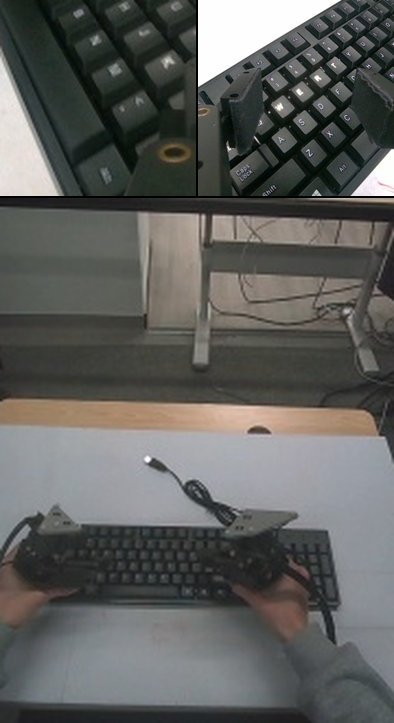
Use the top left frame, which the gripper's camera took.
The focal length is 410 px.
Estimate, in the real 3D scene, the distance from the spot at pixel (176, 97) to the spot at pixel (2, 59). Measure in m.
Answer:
around 0.098 metres
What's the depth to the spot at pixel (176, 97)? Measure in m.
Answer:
around 0.149 metres
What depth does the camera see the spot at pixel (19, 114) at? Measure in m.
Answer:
around 0.191 metres
